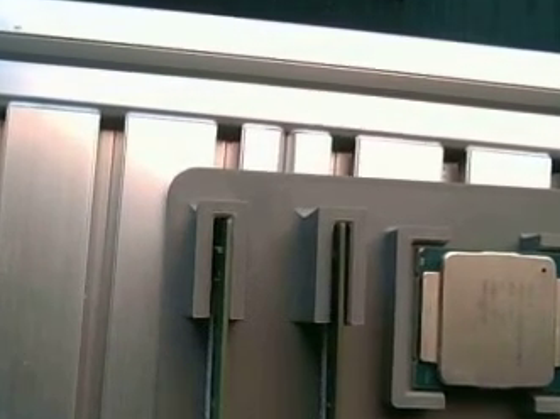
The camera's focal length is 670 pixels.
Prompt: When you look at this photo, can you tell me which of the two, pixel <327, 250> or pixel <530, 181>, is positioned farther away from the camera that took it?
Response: pixel <530, 181>

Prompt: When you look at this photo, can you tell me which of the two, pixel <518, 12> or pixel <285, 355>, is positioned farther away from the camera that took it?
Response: pixel <518, 12>

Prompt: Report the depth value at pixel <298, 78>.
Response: 245 mm

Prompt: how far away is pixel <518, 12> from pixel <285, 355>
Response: 1170 mm

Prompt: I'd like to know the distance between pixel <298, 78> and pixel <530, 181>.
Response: 90 mm

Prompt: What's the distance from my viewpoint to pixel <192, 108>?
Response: 234 mm

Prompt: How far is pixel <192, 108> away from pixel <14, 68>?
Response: 62 mm

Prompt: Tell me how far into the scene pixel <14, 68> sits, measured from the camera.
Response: 226 mm

